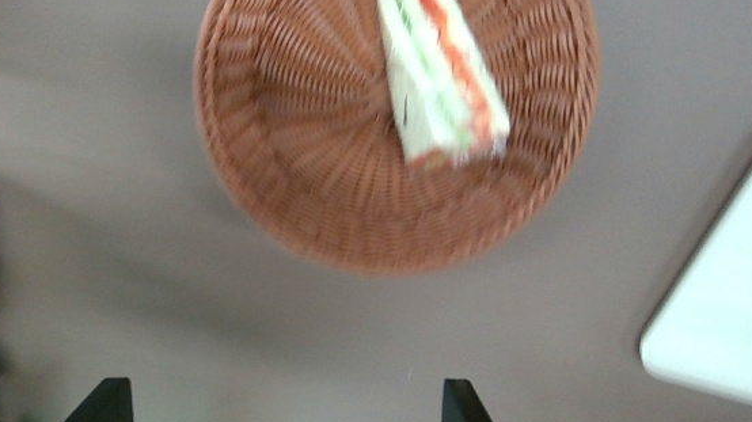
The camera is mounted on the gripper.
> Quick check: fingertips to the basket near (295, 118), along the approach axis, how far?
roughly 29.8 cm
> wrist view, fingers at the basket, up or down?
up
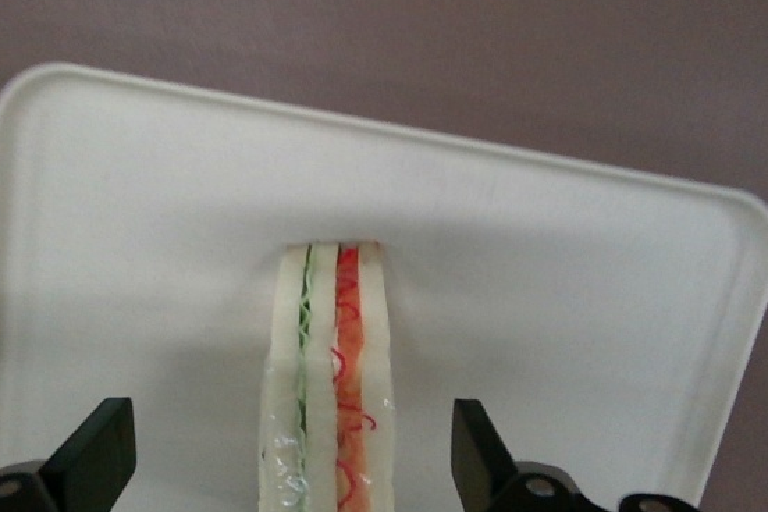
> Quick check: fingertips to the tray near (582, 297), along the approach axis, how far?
roughly 11.0 cm
